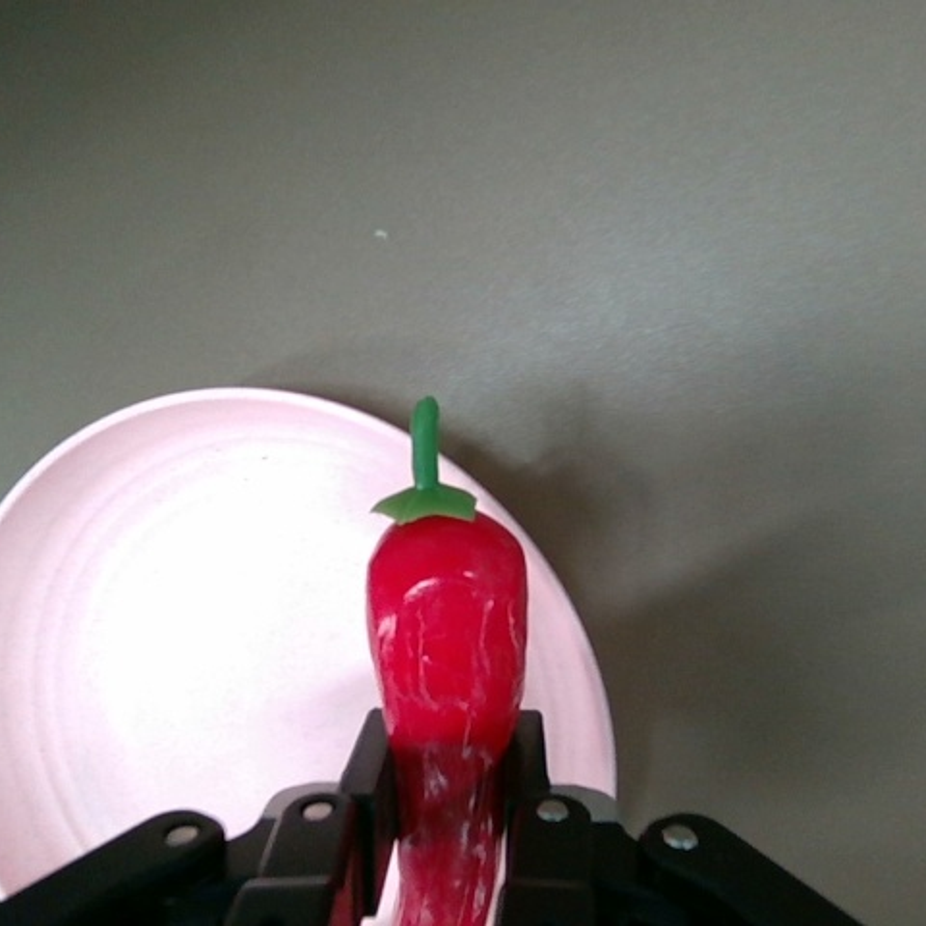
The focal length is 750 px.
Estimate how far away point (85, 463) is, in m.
0.213
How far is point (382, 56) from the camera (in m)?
0.206
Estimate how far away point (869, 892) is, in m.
0.201
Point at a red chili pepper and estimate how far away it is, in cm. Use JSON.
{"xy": [446, 637], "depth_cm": 13.2}
